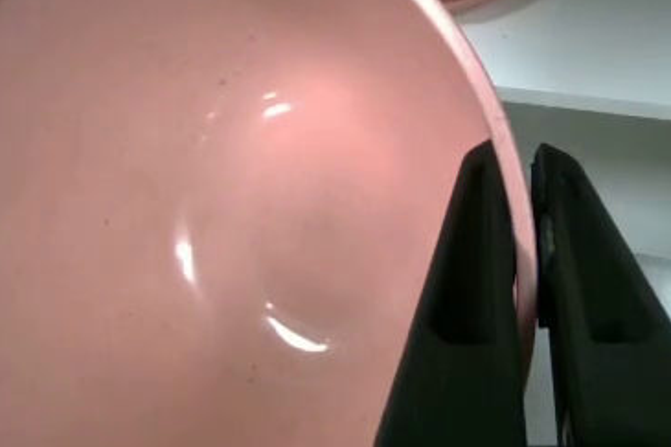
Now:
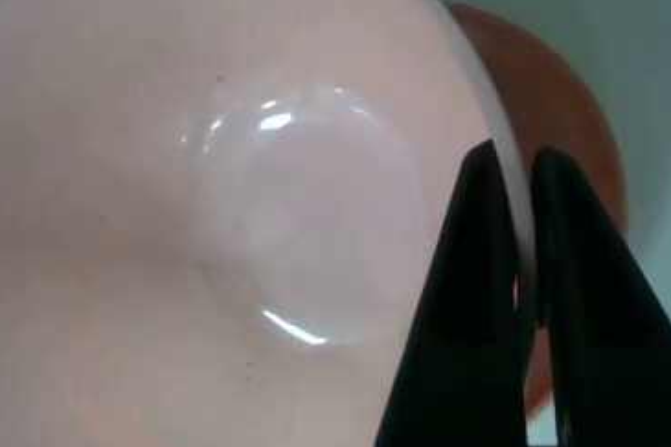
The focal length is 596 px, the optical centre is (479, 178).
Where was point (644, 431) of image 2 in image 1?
on the gripper
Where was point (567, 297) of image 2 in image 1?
on the gripper
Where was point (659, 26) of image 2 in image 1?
out of view
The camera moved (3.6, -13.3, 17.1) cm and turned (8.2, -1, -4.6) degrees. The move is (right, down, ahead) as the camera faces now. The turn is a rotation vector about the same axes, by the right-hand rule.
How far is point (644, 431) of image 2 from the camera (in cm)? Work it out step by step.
Same point in image 1: it moves with the camera, so can't triangulate
Estimated depth ≈ 6.5 cm
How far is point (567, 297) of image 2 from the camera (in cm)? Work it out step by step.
Same point in image 1: it moves with the camera, so can't triangulate
Estimated depth ≈ 8.3 cm
